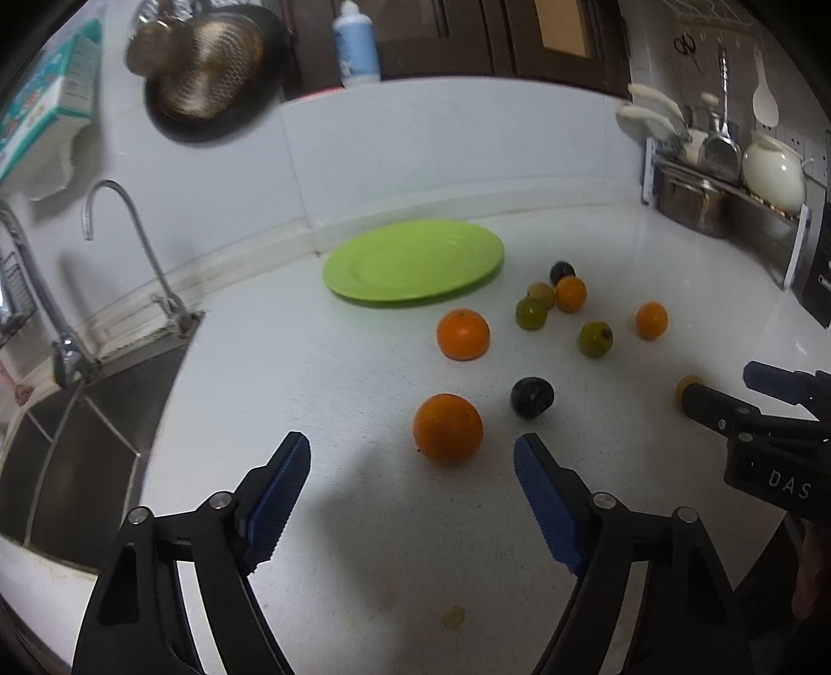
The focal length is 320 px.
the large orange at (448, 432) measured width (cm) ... 3.9
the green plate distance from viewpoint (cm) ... 38.0
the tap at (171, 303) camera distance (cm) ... 35.5
